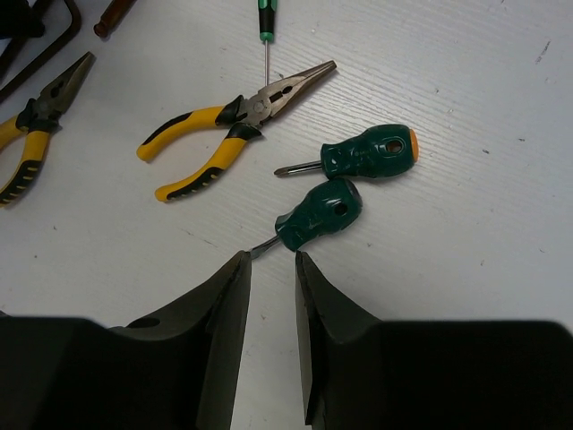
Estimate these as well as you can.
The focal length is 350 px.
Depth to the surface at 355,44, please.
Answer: Its depth is about 0.243 m.
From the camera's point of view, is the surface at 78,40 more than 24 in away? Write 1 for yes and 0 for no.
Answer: 0
